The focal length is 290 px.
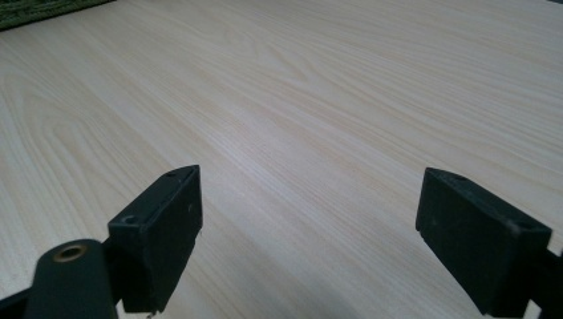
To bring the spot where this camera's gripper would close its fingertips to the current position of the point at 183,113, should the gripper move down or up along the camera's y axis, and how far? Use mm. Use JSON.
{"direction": "up", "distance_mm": 40}

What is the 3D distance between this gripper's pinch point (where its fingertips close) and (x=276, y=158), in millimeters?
76

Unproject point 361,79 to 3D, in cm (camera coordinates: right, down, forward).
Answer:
(6.9, -6.9, 24.8)

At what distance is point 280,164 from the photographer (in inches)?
7.24

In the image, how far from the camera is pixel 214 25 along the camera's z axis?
30.8cm

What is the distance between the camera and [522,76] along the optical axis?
0.254 meters

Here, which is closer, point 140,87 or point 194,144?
point 194,144

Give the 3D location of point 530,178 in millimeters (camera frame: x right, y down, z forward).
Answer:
(155, 12, 178)

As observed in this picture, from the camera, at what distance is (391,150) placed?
7.60 inches

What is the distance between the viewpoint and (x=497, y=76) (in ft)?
0.833

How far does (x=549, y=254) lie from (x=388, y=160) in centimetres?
12.8

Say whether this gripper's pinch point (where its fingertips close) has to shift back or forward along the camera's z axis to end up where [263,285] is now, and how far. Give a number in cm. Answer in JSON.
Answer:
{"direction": "forward", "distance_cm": 2.3}

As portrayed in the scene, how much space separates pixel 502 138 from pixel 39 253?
0.290m

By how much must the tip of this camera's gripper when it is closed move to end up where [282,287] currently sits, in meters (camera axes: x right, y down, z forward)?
(-0.008, 0.053, 0.022)

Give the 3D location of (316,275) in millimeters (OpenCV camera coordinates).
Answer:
(17, 56, 138)

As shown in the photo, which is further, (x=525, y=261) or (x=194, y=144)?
(x=194, y=144)

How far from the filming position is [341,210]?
0.162 meters

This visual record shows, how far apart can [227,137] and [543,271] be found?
17.0 cm

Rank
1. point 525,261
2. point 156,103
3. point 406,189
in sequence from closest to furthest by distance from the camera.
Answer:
1. point 525,261
2. point 406,189
3. point 156,103

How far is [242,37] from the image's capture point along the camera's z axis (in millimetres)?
292

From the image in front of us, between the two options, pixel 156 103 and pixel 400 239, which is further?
pixel 156 103

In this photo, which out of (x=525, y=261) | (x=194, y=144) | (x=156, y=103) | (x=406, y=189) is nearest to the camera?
(x=525, y=261)

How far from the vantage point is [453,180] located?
0.277 feet

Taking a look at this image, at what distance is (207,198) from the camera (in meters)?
0.166

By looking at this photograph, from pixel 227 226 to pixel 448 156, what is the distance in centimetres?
14.9

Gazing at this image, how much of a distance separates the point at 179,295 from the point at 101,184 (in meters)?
0.087

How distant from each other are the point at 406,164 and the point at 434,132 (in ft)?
0.136
